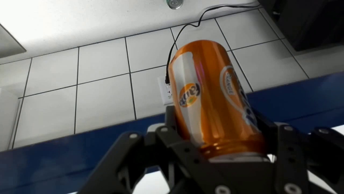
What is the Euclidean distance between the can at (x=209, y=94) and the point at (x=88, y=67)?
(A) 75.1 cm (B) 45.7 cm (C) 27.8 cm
A
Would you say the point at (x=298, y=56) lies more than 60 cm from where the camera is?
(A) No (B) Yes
B
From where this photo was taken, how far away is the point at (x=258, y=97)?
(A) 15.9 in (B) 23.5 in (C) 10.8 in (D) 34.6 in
C
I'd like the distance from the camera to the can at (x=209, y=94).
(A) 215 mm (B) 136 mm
B
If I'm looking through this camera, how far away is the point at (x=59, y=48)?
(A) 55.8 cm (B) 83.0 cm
B
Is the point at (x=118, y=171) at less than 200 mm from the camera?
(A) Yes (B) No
A
